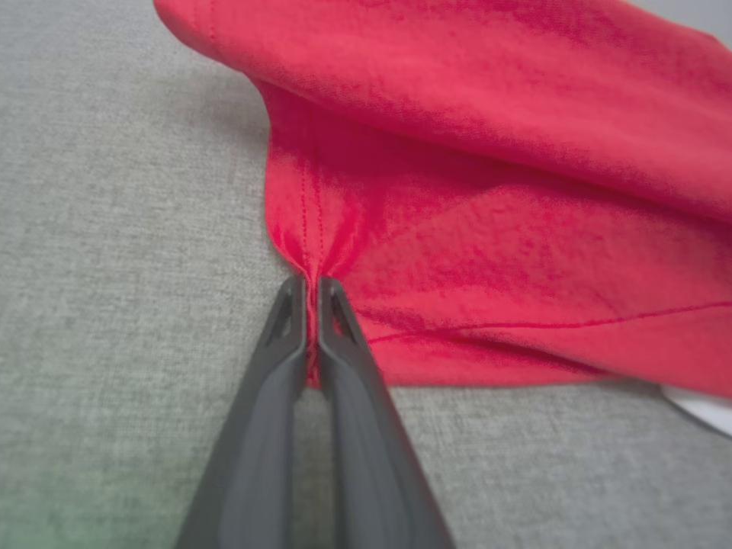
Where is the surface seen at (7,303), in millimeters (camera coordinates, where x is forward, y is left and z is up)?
(76, 83, -7)

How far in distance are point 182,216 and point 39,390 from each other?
5.5 centimetres

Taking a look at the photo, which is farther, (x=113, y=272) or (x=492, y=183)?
(x=492, y=183)

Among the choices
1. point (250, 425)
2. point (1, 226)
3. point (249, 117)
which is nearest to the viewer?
point (250, 425)

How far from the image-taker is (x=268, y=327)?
0.082 metres

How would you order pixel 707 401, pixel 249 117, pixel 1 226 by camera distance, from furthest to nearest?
pixel 249 117, pixel 707 401, pixel 1 226

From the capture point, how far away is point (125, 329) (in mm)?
80

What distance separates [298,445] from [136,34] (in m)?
0.198

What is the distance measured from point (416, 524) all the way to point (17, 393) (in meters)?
0.080

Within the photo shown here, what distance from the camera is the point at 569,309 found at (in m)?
0.106

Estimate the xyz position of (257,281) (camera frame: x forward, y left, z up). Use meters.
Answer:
(0.096, 0.029, -0.002)

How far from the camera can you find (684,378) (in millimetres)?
105

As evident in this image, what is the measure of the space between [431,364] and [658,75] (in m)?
0.109

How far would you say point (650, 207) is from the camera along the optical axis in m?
0.105

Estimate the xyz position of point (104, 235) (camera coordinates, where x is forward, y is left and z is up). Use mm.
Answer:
(91, 70, 10)

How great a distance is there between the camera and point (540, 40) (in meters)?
0.109

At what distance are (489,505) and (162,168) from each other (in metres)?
0.126

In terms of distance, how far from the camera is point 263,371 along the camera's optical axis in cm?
7.0

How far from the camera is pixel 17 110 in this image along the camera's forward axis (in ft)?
0.361

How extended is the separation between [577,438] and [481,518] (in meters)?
0.033

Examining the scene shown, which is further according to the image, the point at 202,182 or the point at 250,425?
the point at 202,182

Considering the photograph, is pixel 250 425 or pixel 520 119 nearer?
pixel 250 425

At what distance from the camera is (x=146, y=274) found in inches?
3.50
